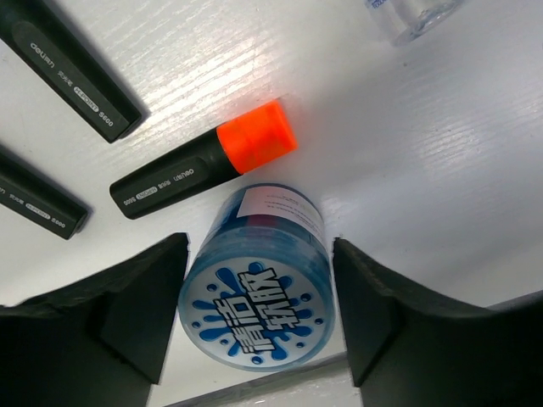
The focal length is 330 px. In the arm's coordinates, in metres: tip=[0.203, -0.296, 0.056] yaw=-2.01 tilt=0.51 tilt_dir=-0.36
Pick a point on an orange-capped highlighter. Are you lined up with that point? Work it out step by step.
Orange-capped highlighter: pixel (212, 165)
Going straight down, the gripper lands at: (257, 243)
Offset right in the picture ≈ -0.024 m
Offset up in the picture ≈ 0.028 m
Picture right, in the arm's axes = (cos(yaw), sin(yaw)) = (cos(-2.01), sin(-2.01)) = (-0.425, -0.905)
Picture up, in the arm's axes = (-sin(yaw), cos(yaw)) = (0.905, -0.425)
Move = offset right × picture right + offset up × picture up = -0.024 × (-0.425, -0.905) + 0.028 × (0.905, -0.425) = (0.036, 0.010) m
Goal = tip + move = (0.203, -0.296) + (0.036, 0.010) = (0.239, -0.286) m
Length of the move = √(0.036² + 0.010²) = 0.037 m
Lined up (within 0.02 m)? 0.037 ≥ 0.02, so no
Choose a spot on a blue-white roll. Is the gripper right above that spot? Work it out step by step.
Blue-white roll: pixel (259, 309)
Going straight down, the gripper lands at: (257, 243)
Offset right in the picture ≈ 0.003 m
Offset up in the picture ≈ -0.016 m
Picture right, in the arm's axes = (cos(yaw), sin(yaw)) = (cos(-2.01), sin(-2.01)) = (-0.425, -0.905)
Picture up, in the arm's axes = (-sin(yaw), cos(yaw)) = (0.905, -0.425)
Move = offset right × picture right + offset up × picture up = 0.003 × (-0.425, -0.905) + (-0.016) × (0.905, -0.425) = (-0.016, 0.004) m
Goal = tip + move = (0.203, -0.296) + (-0.016, 0.004) = (0.187, -0.292) m
Length of the move = √((-0.016)² + 0.004²) = 0.016 m
Lined up (within 0.02 m)? 0.016 < 0.02, so yes
